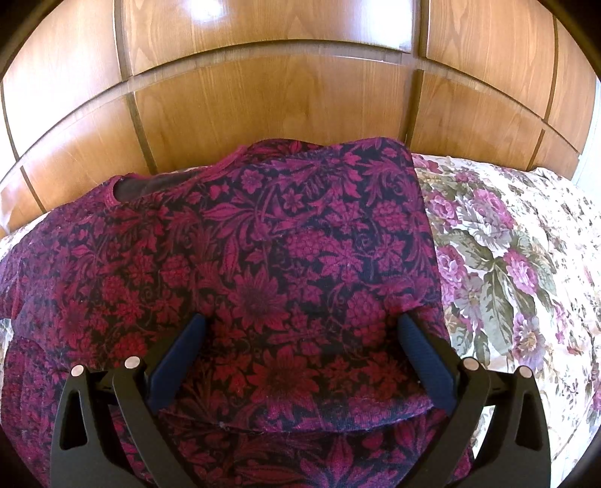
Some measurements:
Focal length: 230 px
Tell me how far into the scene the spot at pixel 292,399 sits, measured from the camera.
0.088 m
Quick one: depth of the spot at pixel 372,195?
0.118 m
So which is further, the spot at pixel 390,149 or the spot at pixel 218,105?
the spot at pixel 218,105
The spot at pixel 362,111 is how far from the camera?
0.272 m
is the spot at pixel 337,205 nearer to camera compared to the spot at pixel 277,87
yes
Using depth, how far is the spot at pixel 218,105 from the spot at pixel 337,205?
0.237 m
